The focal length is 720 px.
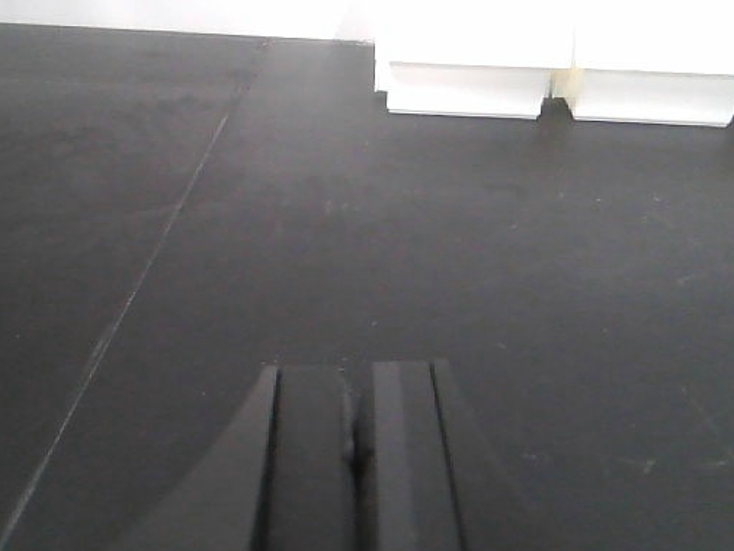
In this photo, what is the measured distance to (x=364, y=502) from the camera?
0.086 meters

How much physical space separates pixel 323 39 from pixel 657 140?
377 millimetres

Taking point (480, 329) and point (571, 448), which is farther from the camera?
point (480, 329)

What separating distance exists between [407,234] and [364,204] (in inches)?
1.80

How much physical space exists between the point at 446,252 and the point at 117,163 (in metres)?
0.250

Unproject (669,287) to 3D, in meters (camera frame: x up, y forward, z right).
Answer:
(-0.006, 0.412, 0.170)

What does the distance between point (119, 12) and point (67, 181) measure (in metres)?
0.379

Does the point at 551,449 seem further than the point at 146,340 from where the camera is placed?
No

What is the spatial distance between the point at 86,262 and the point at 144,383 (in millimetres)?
111

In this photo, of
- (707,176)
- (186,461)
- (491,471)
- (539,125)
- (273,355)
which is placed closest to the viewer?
(491,471)

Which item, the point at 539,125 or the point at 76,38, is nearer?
the point at 539,125

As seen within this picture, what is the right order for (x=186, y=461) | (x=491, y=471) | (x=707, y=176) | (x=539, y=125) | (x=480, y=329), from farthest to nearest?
(x=539, y=125) → (x=707, y=176) → (x=480, y=329) → (x=186, y=461) → (x=491, y=471)

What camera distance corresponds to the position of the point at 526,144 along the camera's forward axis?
56.2 centimetres

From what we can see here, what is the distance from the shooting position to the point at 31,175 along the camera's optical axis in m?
0.490

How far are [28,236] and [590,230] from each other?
34.4cm

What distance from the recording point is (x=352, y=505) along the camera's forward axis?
3.34 inches

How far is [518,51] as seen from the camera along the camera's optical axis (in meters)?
0.562

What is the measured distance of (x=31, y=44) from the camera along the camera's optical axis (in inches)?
28.40

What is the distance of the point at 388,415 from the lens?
0.097 metres

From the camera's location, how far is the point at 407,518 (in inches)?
3.17

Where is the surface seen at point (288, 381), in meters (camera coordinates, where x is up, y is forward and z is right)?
(-0.016, 0.107, -0.012)

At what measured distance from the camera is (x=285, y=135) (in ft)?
1.835

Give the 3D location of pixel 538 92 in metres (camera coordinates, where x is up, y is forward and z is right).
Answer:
(0.151, 0.591, 0.142)
